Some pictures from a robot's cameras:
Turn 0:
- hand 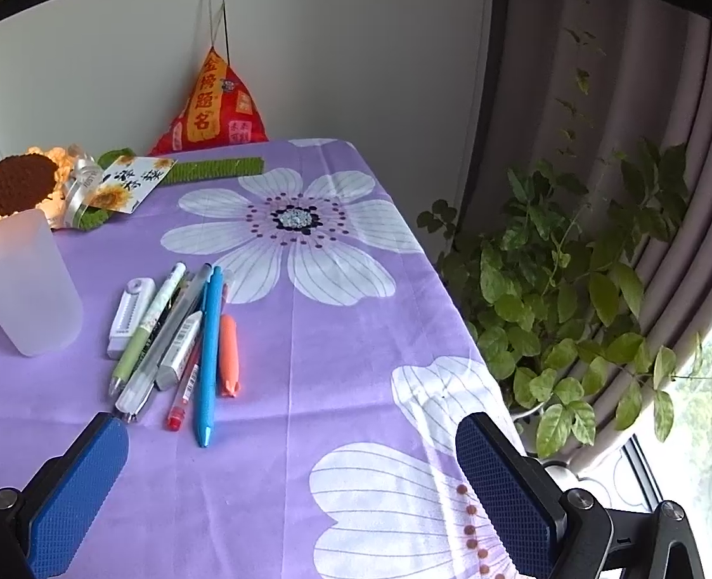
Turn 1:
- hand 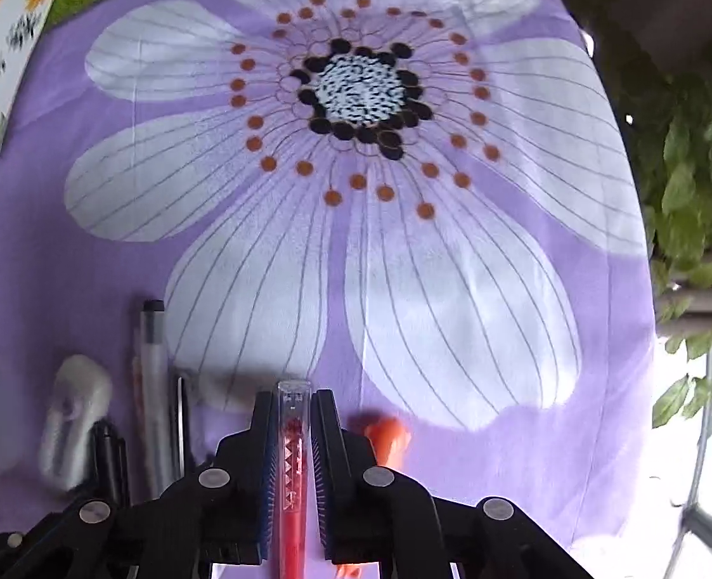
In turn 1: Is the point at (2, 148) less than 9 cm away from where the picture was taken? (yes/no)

no

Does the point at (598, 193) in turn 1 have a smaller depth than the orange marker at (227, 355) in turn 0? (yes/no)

yes

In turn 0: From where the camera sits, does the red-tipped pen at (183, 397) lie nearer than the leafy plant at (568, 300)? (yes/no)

yes

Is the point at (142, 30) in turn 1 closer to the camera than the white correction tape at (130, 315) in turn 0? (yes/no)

yes

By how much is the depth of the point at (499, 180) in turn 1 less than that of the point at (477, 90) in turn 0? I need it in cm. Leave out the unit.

64.0

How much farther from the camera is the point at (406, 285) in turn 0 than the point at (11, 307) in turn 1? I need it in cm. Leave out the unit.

18.7

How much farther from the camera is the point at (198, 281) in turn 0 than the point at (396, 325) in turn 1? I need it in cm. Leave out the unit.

16.0

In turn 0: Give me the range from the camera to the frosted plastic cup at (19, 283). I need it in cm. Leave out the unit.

18.8

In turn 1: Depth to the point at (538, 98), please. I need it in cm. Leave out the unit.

13.1

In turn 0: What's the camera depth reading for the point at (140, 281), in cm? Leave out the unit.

27.7

